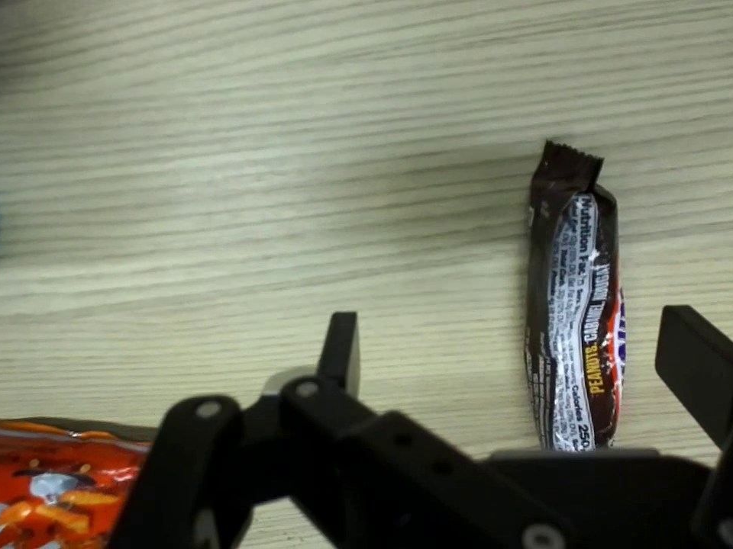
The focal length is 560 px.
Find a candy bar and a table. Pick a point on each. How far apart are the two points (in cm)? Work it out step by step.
Candy bar: pixel (575, 305), depth ≈ 20.4 cm
Table: pixel (216, 191), depth ≈ 21.4 cm
Offset in the image plane ≈ 14.1 cm
Depth offset = 21.4 - 20.4 = 1.0 cm
Total distance = √(offset in the image plane² + depth offset²) = √(14.1² + 1.0²) = 14.1 cm
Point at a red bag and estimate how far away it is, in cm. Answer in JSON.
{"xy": [41, 489], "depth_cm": 22.1}
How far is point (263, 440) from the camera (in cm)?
11.2
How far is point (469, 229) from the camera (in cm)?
21.9
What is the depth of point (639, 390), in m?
0.243
